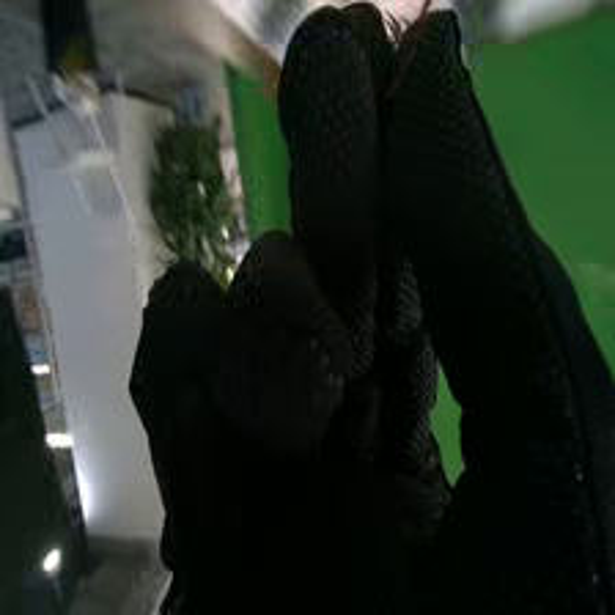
Query: Determine whether the leafy plant is located at a distance greater than 20 feet from the camera. Format: JSON
Result: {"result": false}
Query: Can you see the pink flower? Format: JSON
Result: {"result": false}
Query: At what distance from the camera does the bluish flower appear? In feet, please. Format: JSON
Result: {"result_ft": null}
